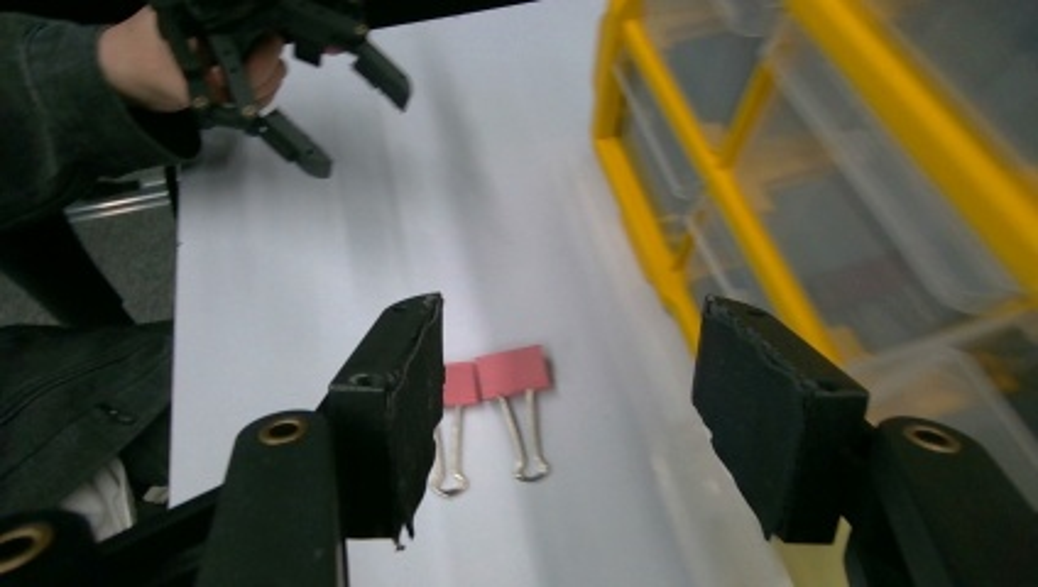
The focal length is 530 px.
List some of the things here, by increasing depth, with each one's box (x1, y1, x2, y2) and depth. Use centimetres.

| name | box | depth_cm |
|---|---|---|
| clear plastic bin | [769, 24, 1018, 313] | 15.0 |
| clear plastic bin | [737, 95, 969, 357] | 19.2 |
| clear plastic bin | [644, 0, 764, 144] | 24.6 |
| yellow storage rack | [592, 0, 1038, 506] | 25.5 |
| clear plastic bin | [685, 201, 771, 311] | 26.0 |
| clear plastic bin | [614, 59, 703, 249] | 28.6 |
| pink binder clip | [428, 362, 480, 499] | 31.7 |
| pink binder clip | [475, 345, 551, 482] | 31.8 |

